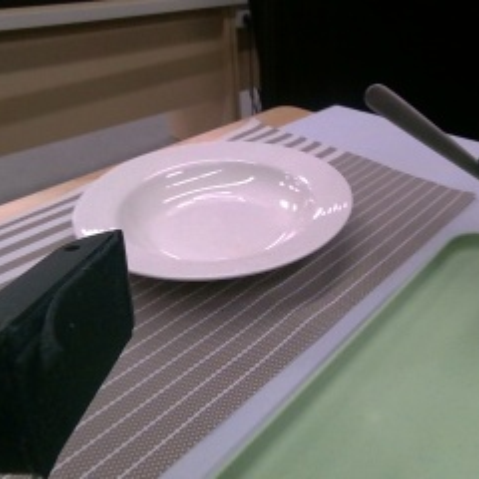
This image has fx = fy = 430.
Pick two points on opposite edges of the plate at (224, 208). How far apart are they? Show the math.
True span ~ 20.4 cm
Edge pixels: (72, 220), (351, 201)
Span in the image = sqrt((351 - 72)**2 + (220 - 201)**2) = 280 px
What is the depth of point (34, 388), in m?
0.061
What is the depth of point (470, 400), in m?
0.224
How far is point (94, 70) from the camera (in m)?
1.467
